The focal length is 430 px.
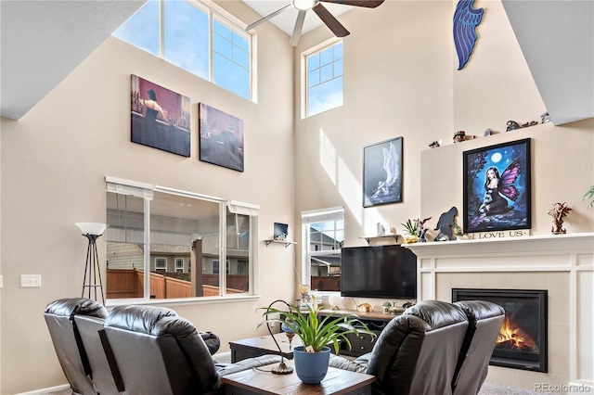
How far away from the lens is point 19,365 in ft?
14.0

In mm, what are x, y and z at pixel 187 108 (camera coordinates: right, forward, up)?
(-1555, 6168, 1277)

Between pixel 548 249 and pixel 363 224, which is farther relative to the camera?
pixel 363 224

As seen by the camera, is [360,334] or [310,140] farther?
[310,140]

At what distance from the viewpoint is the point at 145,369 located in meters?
2.58

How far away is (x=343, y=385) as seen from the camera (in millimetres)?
2387

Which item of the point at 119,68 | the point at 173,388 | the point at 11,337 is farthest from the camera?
the point at 119,68

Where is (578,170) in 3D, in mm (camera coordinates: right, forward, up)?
(2936, 4508, 285)

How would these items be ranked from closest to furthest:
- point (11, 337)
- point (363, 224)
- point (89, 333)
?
point (89, 333) < point (11, 337) < point (363, 224)

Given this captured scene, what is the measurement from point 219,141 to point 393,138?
2.66 metres

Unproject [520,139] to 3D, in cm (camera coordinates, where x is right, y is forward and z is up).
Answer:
(254, 493, 66)

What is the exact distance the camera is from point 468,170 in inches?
210

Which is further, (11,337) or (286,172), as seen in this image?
(286,172)

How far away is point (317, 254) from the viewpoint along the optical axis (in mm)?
7570

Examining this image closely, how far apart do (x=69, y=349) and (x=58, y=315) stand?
295 millimetres

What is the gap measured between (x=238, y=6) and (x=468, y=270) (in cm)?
542

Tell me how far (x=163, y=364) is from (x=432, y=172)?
172 inches

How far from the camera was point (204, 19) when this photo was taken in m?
6.71

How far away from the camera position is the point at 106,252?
5.14 meters

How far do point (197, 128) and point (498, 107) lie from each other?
4059mm

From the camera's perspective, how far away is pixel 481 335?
3.02 m

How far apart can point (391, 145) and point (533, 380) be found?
11.8 feet

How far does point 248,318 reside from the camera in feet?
22.2
